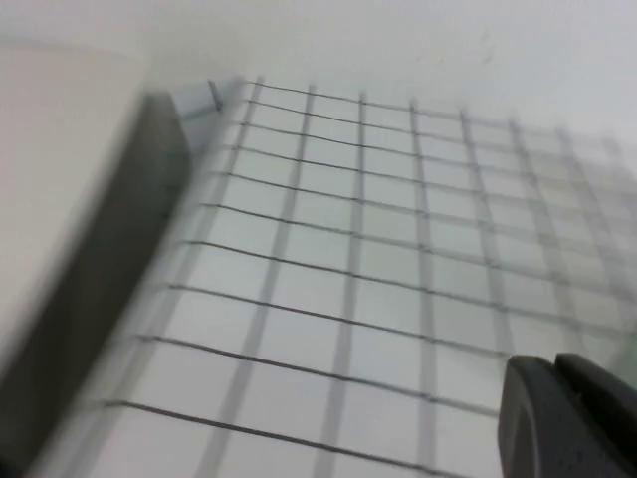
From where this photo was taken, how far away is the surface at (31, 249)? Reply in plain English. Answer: The distance from the camera to the surface at (31, 249) is 340 mm.
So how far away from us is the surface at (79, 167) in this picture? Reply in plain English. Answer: From the lens, the surface at (79, 167) is about 413 mm away.
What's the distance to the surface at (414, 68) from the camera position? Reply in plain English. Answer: Along the camera's viewing axis, the surface at (414, 68) is 552 mm out.
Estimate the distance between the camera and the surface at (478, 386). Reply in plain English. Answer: Looking through the camera, the surface at (478, 386) is about 320 mm away.
